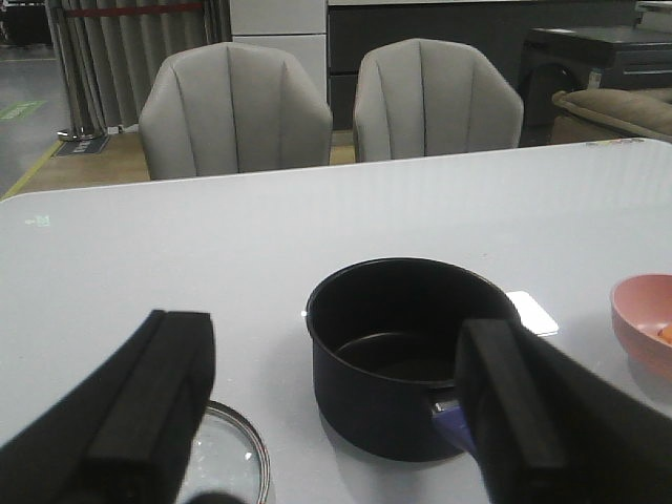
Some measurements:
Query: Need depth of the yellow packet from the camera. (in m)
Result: I'd need a view that shows the yellow packet, and this one doesn't.
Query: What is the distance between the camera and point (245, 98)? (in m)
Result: Somewhere near 1.38 m.
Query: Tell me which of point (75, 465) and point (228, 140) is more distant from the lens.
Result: The farther one is point (228, 140).
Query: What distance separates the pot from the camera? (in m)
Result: Close to 0.49 m.
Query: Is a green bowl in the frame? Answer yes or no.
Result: No
